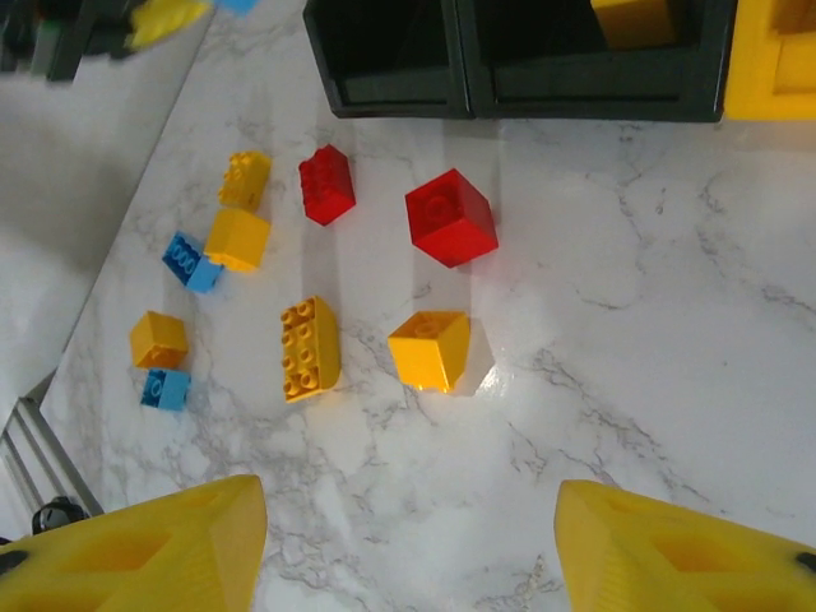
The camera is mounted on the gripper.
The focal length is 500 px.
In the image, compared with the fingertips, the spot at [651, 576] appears lower.
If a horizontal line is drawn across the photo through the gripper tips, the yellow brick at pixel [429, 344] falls above it.
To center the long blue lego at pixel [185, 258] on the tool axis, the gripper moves 0.195 m to the left and 0.067 m down.
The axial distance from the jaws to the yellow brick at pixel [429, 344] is 0.148 m.
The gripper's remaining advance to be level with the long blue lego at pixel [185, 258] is 0.338 m.
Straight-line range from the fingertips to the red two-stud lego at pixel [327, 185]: 0.283 m.
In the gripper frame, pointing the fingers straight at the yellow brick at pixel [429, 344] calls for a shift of 0.008 m to the right and 0.047 m down.
